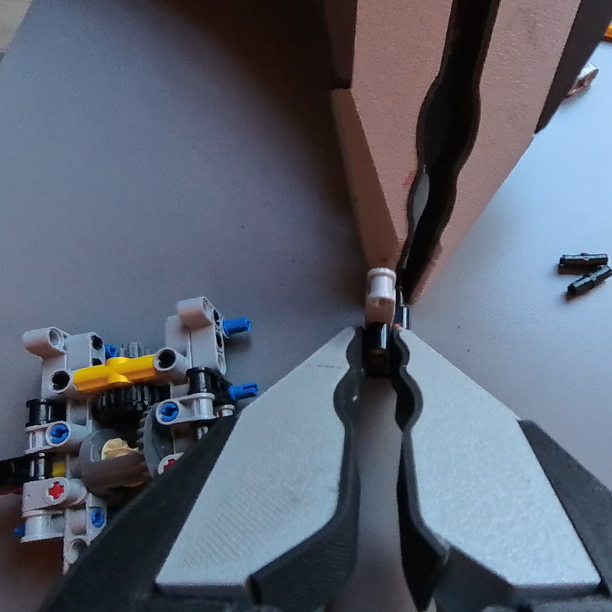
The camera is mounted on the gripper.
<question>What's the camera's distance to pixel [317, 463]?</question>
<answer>It's about 8.1 cm away.</answer>
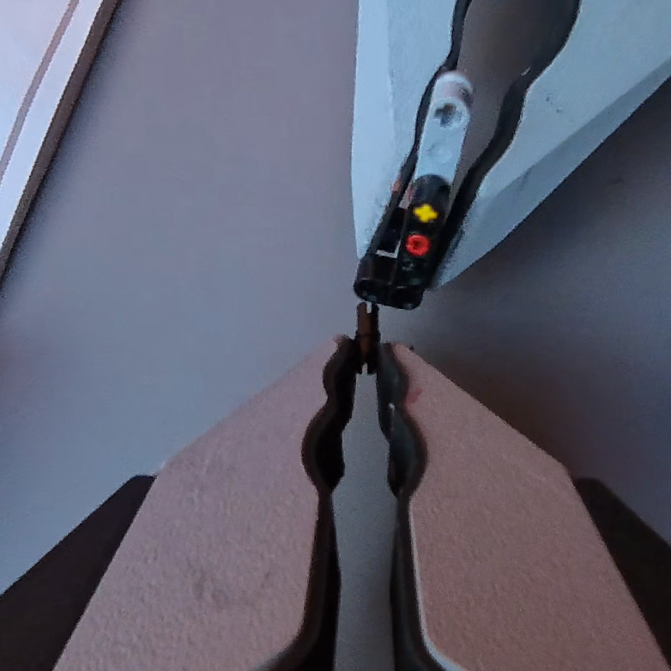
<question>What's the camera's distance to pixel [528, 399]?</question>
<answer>It's about 16.8 cm away.</answer>
